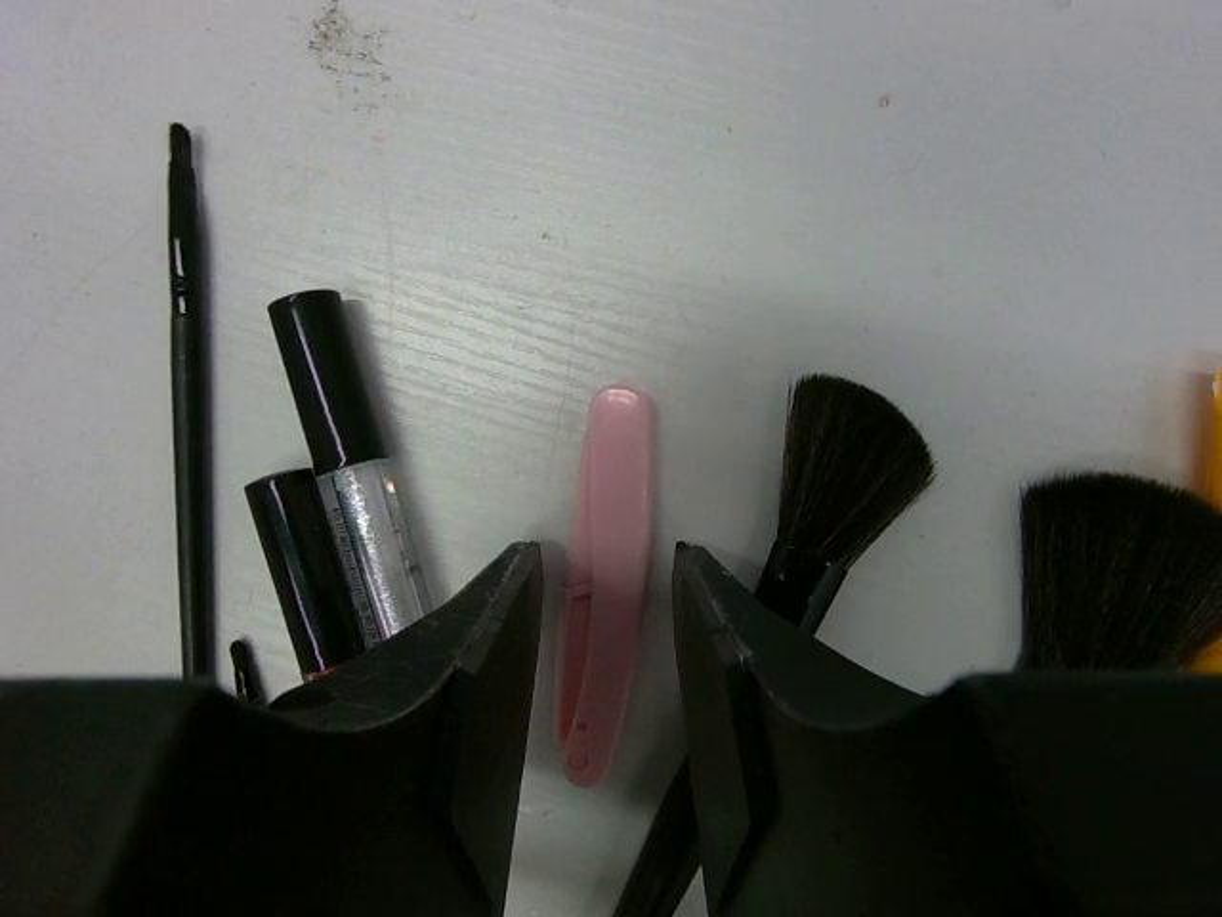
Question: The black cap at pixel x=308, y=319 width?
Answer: 0.013 meters.

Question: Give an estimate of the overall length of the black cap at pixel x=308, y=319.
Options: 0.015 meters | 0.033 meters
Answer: 0.033 meters

